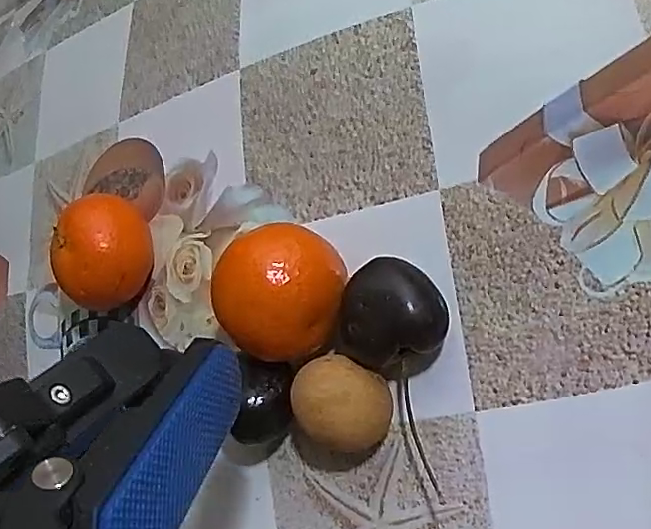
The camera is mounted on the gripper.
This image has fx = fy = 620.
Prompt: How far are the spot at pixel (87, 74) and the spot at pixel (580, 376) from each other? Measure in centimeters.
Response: 24.3 centimeters

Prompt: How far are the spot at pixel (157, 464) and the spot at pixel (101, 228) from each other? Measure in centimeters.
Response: 12.4 centimeters

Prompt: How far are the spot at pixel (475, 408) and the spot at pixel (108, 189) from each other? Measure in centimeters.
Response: 16.8 centimeters

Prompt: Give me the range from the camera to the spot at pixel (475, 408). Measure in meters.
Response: 0.152 meters

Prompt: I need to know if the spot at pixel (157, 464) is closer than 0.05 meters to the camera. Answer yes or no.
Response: no

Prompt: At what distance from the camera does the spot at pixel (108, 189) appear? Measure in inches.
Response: 9.4 inches

